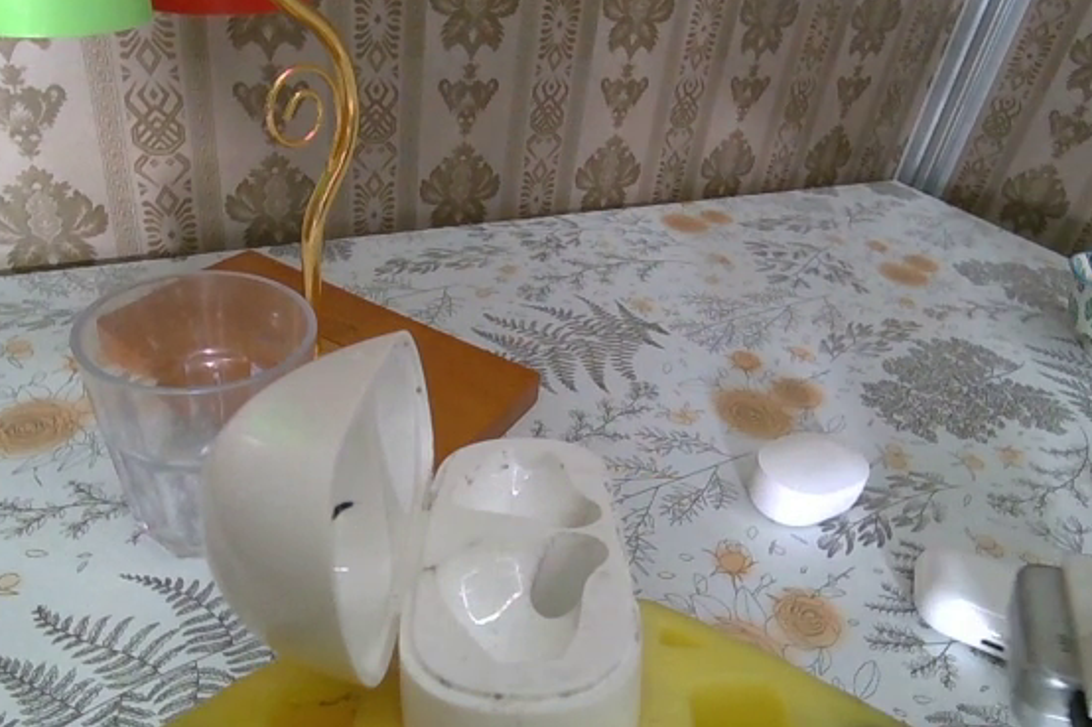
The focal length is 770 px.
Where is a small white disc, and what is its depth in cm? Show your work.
Pixel: (807, 479)
Endpoints: (750, 480), (868, 480)
Apparent size = 868 - 750 = 118 px
Real size ≈ 5.5 cm
Distance = focal length * real size / apparent size = 770 * 5.5 / 118 = 35.9 cm
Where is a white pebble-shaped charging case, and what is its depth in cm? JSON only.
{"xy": [517, 653], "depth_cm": 6.1}
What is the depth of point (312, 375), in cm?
7.2
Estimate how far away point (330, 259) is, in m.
0.527
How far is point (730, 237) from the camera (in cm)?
64.5
